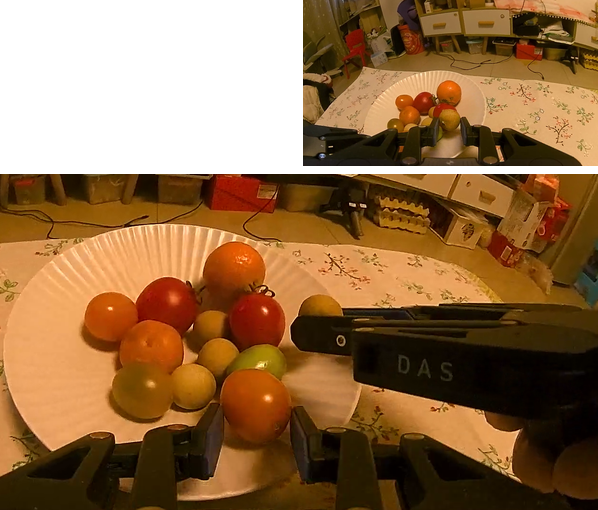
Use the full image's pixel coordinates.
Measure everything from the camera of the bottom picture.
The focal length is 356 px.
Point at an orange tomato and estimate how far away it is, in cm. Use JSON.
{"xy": [254, 405], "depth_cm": 14.4}
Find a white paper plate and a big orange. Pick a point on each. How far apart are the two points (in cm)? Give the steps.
White paper plate: pixel (48, 349), depth ~ 17.3 cm
Big orange: pixel (233, 267), depth ~ 22.2 cm
Gap across the image ~ 11.3 cm
Depth gap = 22.2 - 17.3 = 4.9 cm
Distance = sqrt(gap across the image**2 + depth gap**2) = sqrt(11.3**2 + 4.9**2) = 12.3 cm
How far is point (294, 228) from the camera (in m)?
1.129
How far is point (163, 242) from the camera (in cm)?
25.9
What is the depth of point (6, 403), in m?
0.169
